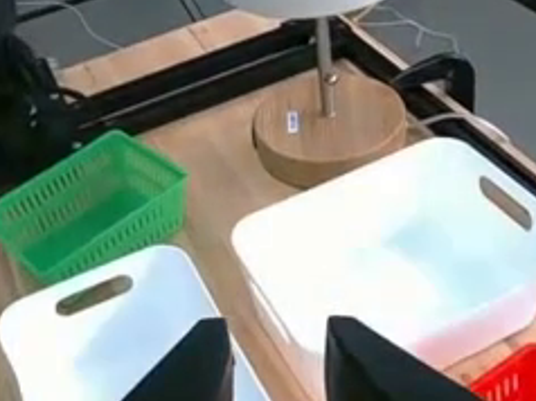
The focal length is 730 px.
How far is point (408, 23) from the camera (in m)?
2.54
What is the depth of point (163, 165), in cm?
63.2
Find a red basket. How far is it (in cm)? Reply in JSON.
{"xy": [532, 386], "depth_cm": 44.9}
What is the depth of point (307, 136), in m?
0.67
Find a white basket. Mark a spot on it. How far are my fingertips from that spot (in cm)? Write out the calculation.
Where the fingertips would meet: at (287, 346), depth ≈ 10.9 cm
White basket: at (392, 251), depth ≈ 58.6 cm
Ahead = object depth - fingertip depth = 58.6 - 10.9 = 47.7 cm
Right of the fingertips ≈ 13.1 cm
Down from the fingertips ≈ 0.5 cm
Total distance = √(ahead² + right² + down²) = √(47.7² + 13.1² + 0.5²) = 49.5 cm
